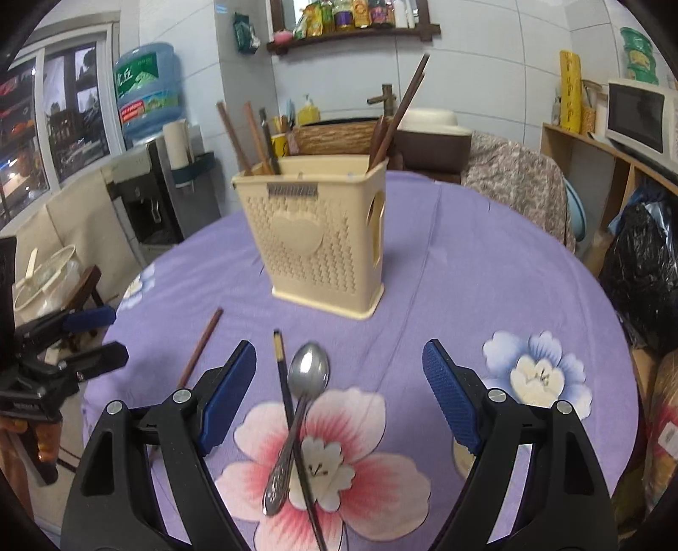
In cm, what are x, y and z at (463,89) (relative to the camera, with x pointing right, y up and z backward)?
(54.0, 79.8, -82.8)

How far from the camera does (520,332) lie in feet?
0.758

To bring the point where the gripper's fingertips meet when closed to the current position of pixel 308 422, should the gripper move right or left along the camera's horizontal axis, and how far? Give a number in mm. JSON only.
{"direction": "left", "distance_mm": 27}

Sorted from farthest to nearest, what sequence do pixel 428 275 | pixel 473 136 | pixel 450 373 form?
pixel 473 136
pixel 428 275
pixel 450 373

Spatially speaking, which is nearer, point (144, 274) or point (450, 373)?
point (450, 373)

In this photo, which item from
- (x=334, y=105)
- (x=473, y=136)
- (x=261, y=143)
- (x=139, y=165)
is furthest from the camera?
(x=334, y=105)

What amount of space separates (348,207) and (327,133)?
65.4cm

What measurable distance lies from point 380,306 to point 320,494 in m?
0.206

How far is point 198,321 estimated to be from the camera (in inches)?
11.72

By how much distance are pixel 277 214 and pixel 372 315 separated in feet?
0.477

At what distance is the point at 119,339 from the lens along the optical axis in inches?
10.82

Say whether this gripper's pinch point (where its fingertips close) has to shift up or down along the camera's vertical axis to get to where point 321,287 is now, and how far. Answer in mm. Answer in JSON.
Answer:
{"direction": "up", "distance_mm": 22}

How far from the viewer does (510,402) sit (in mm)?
64

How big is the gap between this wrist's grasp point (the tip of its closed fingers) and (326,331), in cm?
14.5

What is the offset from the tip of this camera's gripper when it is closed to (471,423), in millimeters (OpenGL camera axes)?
(40, -10, 66)

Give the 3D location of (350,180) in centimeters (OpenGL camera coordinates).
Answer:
(0.8, 6.7, -18.1)

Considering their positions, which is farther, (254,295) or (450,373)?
(254,295)

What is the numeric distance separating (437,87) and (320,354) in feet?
3.840

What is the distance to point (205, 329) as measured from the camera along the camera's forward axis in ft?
0.938

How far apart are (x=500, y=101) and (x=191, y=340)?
1.335 m

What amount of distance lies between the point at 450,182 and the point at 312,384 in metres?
0.689

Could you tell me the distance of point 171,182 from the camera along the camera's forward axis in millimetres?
754

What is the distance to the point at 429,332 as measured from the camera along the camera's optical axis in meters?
0.254

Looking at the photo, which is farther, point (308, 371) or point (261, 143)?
point (261, 143)

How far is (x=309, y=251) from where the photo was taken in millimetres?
247

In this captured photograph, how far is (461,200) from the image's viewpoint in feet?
1.594

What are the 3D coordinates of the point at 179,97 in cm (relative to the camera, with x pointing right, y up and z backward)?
(-65.7, 71.9, -73.4)
